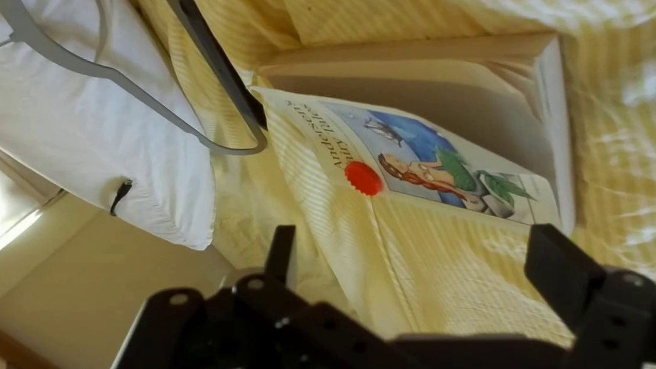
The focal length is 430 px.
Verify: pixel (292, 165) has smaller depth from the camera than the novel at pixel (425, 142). No
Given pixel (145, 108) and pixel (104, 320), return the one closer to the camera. pixel (145, 108)
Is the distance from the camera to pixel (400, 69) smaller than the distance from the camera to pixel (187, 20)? Yes
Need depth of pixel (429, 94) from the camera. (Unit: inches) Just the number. 8.7
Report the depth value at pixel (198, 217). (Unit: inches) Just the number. 24.8
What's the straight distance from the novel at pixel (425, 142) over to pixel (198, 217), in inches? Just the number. 18.1
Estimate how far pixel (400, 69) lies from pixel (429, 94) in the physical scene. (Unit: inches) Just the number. 0.8
